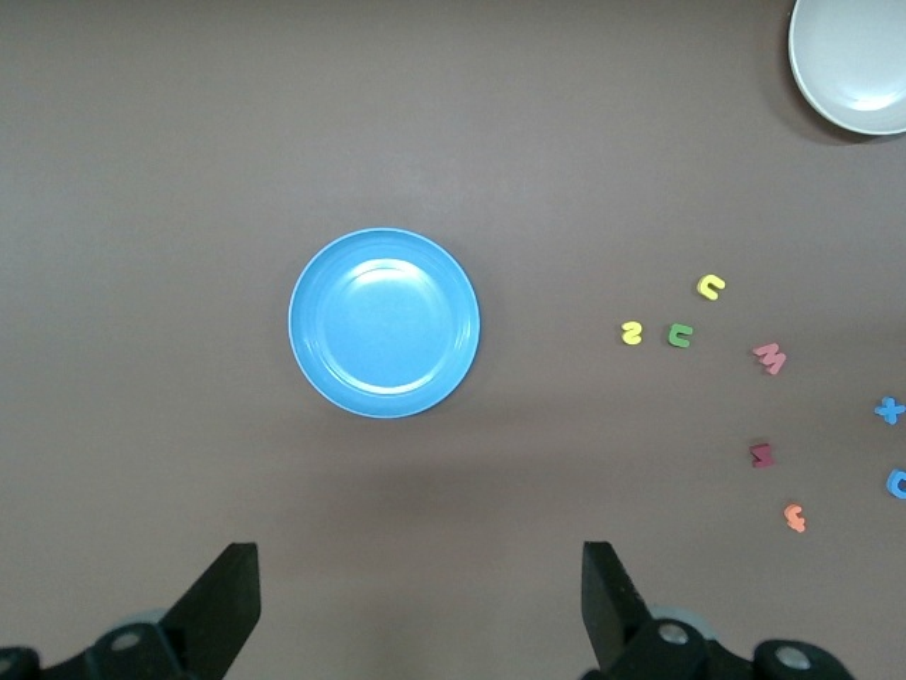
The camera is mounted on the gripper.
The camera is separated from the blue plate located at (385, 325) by 58.4cm.
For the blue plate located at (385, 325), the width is 19.7cm.
